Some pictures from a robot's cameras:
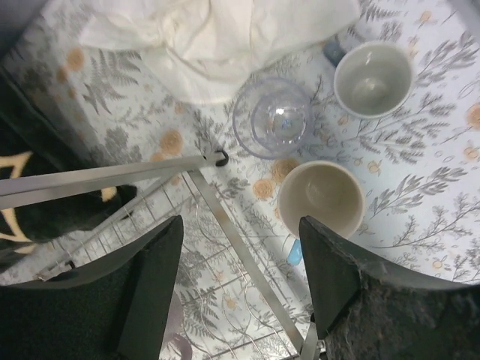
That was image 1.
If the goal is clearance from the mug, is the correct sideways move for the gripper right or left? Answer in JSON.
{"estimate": "left"}

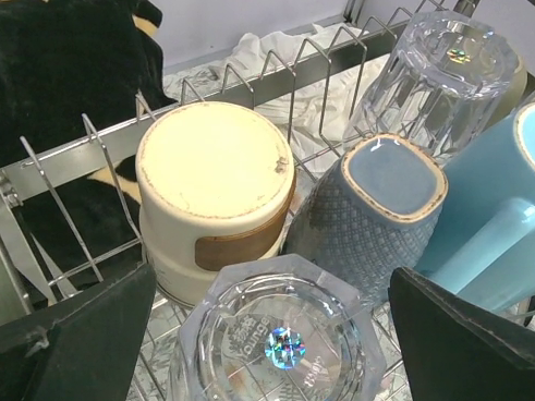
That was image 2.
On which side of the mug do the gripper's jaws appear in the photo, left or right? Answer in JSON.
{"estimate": "left"}

